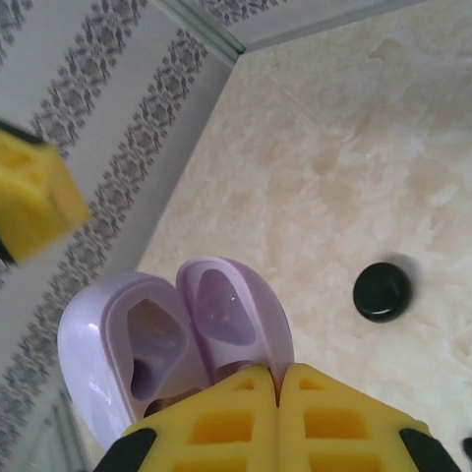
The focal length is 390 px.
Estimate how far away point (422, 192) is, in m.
0.33
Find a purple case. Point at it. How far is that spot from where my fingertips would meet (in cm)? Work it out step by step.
Where the fingertips would meet: pixel (280, 386), depth ≈ 9.3 cm
Purple case: pixel (145, 343), depth ≈ 8.5 cm
Forward = object depth − fingertip depth = 8.5 − 9.3 = -0.8 cm
Right of the fingertips ≈ -3.0 cm
Down from the fingertips ≈ -1.3 cm
Total distance = √(forward² + right² + down²) = √((-0.8)² + (-3.0)² + (-1.3)²) = 3.4 cm
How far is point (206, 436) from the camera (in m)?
0.07
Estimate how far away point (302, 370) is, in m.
0.09
